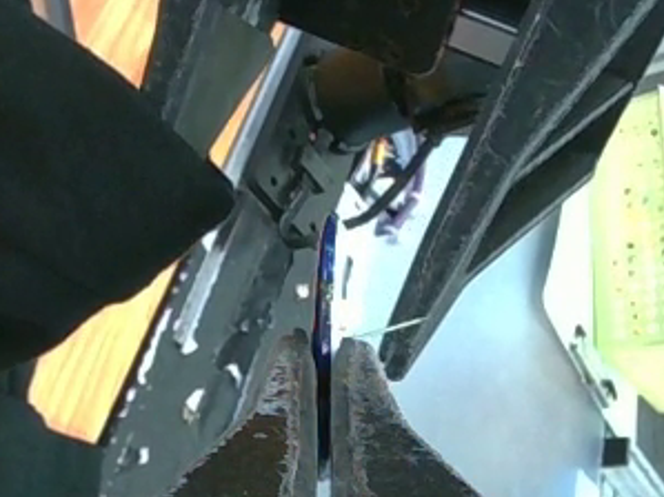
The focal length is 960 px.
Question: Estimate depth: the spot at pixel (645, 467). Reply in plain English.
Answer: It's about 905 mm away.

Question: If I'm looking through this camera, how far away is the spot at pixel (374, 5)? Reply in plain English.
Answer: Looks like 203 mm.

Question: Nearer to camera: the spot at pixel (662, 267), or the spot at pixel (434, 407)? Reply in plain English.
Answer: That would be the spot at pixel (434, 407).

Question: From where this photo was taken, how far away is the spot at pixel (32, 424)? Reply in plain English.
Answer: Depth: 340 mm.

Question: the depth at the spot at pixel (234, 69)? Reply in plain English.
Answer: Somewhere near 187 mm.

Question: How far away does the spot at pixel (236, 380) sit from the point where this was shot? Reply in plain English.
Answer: 501 mm or so.

